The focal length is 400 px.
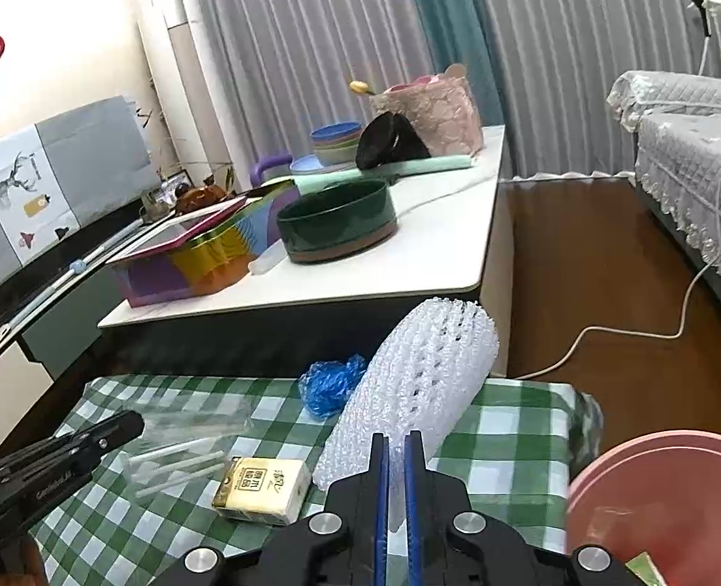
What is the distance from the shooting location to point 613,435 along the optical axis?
0.553 metres

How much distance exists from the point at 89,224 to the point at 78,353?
1.836 ft

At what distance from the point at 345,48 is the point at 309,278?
2038mm

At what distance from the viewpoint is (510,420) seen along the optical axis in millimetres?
300

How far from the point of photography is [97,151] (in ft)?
4.664

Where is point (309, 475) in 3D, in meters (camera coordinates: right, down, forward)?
(-0.044, 0.148, 0.305)

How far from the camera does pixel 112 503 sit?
1.100 ft

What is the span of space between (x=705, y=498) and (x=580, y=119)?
2028 mm

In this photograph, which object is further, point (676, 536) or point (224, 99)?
point (224, 99)

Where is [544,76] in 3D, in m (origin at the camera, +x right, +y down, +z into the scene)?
(0.898, -1.151, 1.686)

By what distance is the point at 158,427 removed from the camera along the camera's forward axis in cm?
43.7

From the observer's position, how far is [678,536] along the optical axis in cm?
26.5

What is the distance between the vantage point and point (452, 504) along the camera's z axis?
82 mm

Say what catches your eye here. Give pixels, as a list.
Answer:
- white foam net [428,372]

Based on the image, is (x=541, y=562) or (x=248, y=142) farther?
(x=248, y=142)

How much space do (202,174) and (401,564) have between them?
2086mm

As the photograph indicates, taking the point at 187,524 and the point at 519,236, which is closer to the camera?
the point at 187,524

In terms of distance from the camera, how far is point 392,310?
0.353 meters
